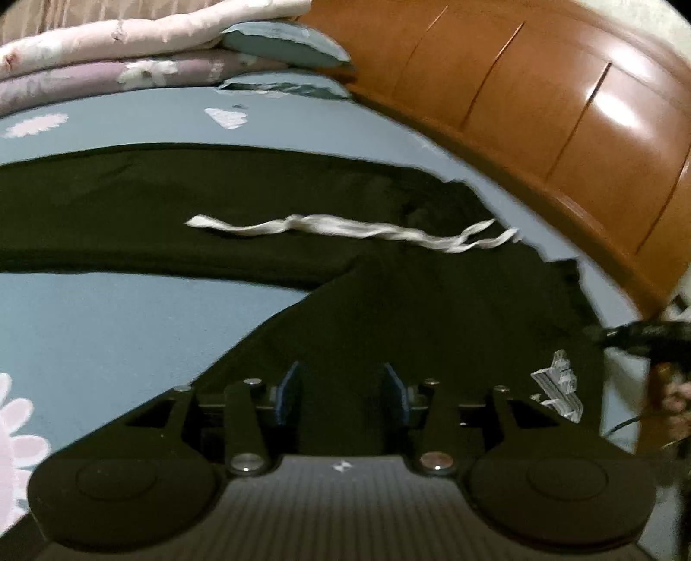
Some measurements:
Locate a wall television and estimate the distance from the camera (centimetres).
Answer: I don't see the wall television anywhere in the frame.
Please compute the straight-line distance between point 446,259 and the bed at 130,337. Roughly is fine. Use a full sentence.
Answer: As the crow flies, point 446,259 to the bed at 130,337 is 27 centimeters.
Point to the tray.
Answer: No tray in view, so I can't say.
